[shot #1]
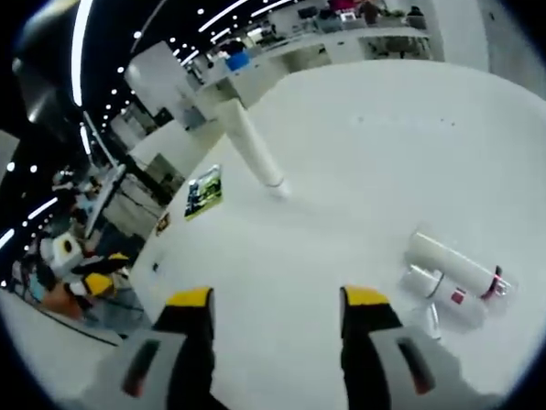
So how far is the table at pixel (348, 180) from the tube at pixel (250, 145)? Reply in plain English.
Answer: roughly 16 cm
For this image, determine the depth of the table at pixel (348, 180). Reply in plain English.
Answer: Maybe 29 cm.
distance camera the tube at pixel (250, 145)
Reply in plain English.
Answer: Approximately 26 cm.
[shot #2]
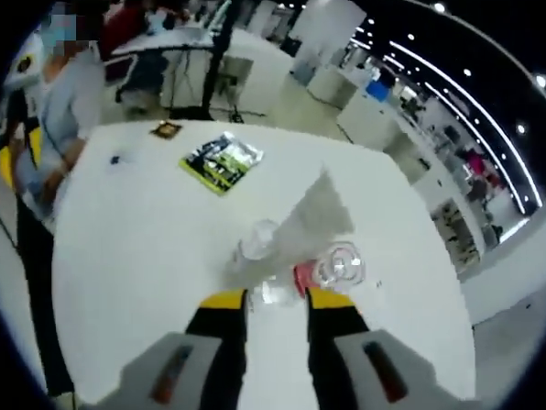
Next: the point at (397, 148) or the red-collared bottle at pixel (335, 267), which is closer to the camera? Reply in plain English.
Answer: The red-collared bottle at pixel (335, 267) is nearer.
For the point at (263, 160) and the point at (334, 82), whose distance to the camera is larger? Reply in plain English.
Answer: The farther one is the point at (334, 82).
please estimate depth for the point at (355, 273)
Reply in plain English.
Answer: I'd estimate 13 cm.
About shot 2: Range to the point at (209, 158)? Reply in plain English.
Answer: The depth is 36 cm.
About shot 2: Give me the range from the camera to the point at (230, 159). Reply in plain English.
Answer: The camera is 39 cm from the point at (230, 159).
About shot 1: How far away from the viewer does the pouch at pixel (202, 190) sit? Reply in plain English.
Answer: Looks like 48 cm.
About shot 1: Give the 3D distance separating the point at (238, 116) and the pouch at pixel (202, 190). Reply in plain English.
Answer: Best guess: 30 cm.
